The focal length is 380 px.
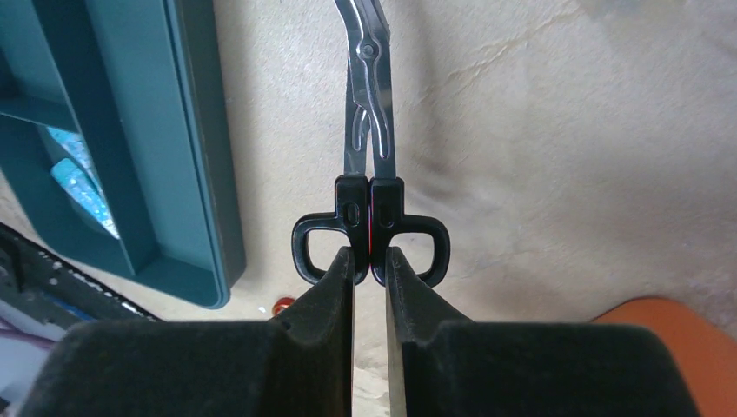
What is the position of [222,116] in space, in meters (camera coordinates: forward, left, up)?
(0.187, 0.076, 0.049)

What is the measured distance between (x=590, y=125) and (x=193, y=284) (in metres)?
0.249

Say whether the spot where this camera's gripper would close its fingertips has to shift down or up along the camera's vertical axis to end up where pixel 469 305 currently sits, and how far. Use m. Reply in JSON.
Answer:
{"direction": "down", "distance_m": 0.035}

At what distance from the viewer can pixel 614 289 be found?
0.576ft

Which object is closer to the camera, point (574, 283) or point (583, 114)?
point (583, 114)

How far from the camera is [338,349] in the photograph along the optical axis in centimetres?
7.1

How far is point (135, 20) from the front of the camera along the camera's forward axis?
6.96 inches

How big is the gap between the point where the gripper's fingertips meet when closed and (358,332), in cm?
12.1

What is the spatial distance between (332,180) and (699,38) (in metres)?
0.150

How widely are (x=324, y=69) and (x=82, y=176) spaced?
0.649ft

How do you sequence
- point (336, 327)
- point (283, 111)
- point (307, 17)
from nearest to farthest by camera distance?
point (336, 327) → point (307, 17) → point (283, 111)

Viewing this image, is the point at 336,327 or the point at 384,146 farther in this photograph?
the point at 384,146

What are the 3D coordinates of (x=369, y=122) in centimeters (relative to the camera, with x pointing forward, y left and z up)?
(12.7, 0.2, 3.1)

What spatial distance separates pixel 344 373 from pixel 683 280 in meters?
0.162

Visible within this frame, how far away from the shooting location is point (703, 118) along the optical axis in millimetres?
130

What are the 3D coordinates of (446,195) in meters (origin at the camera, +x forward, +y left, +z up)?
(0.177, -0.033, 0.009)

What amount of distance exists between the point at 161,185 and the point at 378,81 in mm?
177

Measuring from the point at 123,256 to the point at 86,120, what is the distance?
11.0cm

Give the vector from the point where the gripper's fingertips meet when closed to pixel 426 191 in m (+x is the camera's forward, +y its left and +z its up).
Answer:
(0.030, -0.026, 0.026)

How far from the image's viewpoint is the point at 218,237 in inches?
8.03

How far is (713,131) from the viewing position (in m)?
0.131

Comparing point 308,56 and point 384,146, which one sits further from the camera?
point 308,56

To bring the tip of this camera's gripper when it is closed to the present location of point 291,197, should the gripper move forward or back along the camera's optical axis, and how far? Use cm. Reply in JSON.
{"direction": "forward", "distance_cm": 5.8}

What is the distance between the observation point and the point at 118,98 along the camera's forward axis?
20.6 centimetres

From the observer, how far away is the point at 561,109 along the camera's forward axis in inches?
5.60

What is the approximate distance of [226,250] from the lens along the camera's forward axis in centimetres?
21.8

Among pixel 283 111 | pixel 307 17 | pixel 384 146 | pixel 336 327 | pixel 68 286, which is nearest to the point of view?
pixel 336 327
